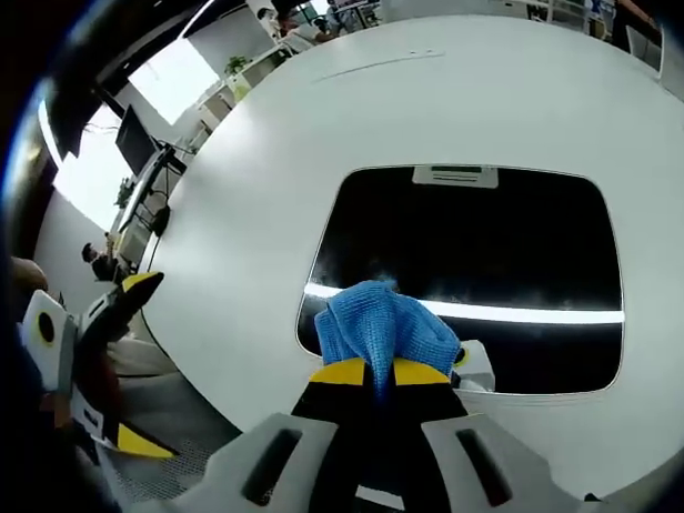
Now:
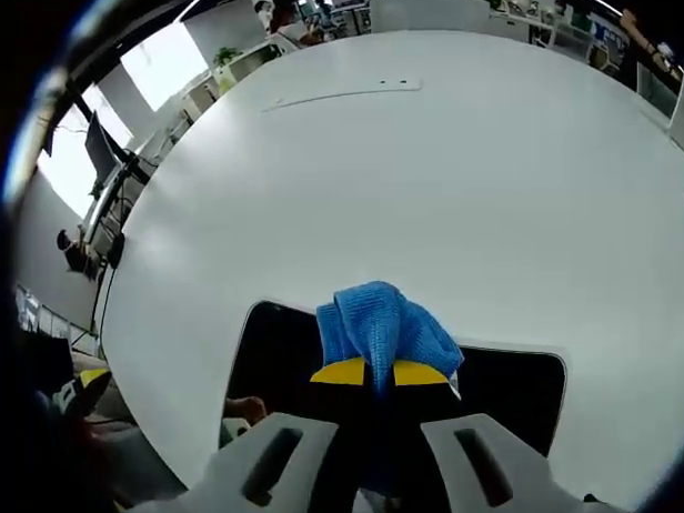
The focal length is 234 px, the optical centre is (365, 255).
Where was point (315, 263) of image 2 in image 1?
[391, 145]
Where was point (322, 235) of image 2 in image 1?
[392, 131]
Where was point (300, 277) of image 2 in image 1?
[380, 154]
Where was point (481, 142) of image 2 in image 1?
[492, 77]
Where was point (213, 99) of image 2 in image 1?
[229, 107]
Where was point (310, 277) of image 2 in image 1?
[389, 152]
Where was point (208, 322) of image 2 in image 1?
[289, 211]
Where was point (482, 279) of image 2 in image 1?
[514, 138]
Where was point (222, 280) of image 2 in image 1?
[303, 178]
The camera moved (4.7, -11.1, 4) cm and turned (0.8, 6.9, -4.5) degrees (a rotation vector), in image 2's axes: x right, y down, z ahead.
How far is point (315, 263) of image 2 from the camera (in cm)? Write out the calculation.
Match in image 1: (391, 145)
Lens distortion: too large to triangulate
Estimated depth ~ 17.6 cm
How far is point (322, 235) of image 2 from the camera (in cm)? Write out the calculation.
Match in image 1: (392, 131)
Lens distortion: too large to triangulate
Estimated depth ~ 18.7 cm
